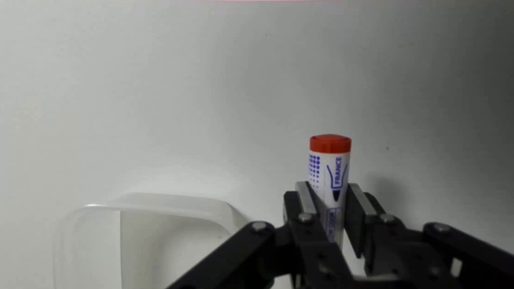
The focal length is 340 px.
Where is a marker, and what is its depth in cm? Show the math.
Location: (328, 169)
Edges: (312, 188), (345, 190)
Apparent span = sqrt((345 - 312)**2 + (190 - 188)**2) = 33 px
True span ~ 1.6 cm
Distance from the camera = focal length * true span / apparent span = 340 * 1.6 / 33 = 16.5 cm
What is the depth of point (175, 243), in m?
0.246
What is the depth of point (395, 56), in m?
0.213
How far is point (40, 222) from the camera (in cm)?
24.1
